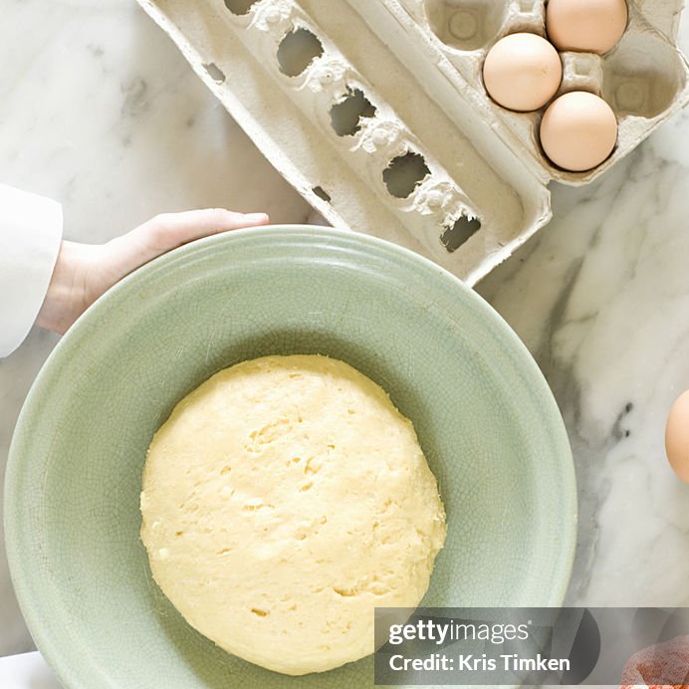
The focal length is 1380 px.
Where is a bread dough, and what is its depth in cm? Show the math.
Location: (289, 512)
Edge pixels: (258, 358), (322, 668)
Apparent span = √((322 − 258)² + (668 − 358)²) = 317 px
True span ≈ 16.6 cm
Distance from the camera = focal length × true span / apparent span = 1380 × 16.6 / 317 = 72.3 cm
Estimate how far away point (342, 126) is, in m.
0.803
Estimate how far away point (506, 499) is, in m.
0.749
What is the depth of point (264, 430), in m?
0.730
